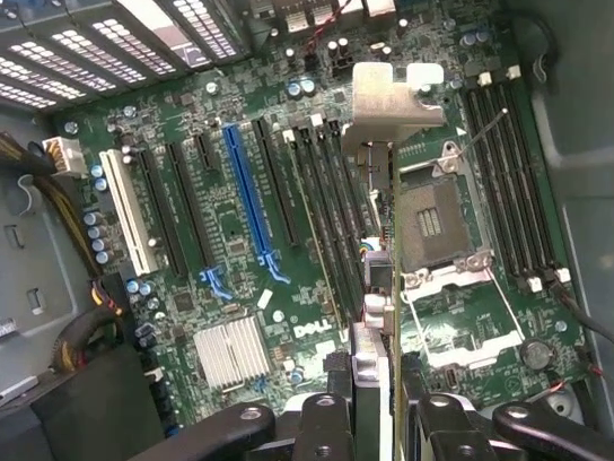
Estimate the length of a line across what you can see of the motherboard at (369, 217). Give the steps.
Actual size ≈ 30.6 cm
Edge pixels: (127, 293), (543, 163)
Size in pixels = √((543 − 127)² + (293 − 163)²) = 436 px
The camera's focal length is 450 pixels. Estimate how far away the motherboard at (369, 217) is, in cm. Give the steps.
Depth = focal length × actual size / size in pixels = 450 × 30.6 / 436 = 31.6 cm
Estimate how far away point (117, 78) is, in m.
0.277
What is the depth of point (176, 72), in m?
0.295
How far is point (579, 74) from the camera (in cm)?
25.8
